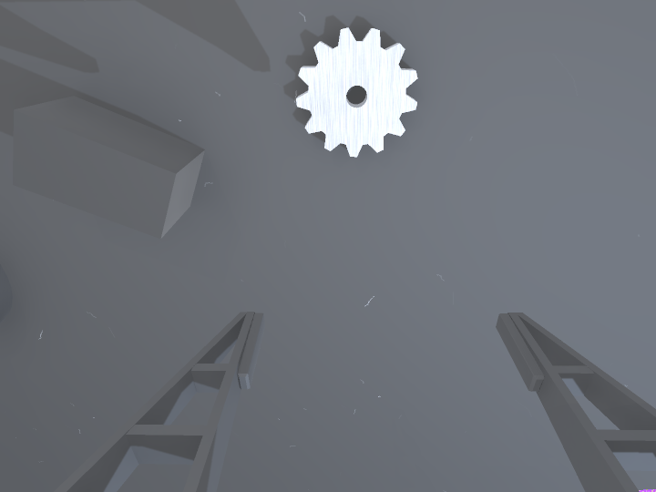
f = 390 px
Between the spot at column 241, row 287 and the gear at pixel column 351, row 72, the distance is 13.0 centimeters.
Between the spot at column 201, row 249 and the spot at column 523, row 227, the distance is 17.1 centimeters.
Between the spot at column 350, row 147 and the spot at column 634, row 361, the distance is 22.4 centimeters.
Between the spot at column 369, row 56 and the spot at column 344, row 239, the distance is 8.9 centimeters.
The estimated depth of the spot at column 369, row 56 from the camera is 15.5 centimeters.
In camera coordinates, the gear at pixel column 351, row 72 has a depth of 15.8 centimeters.
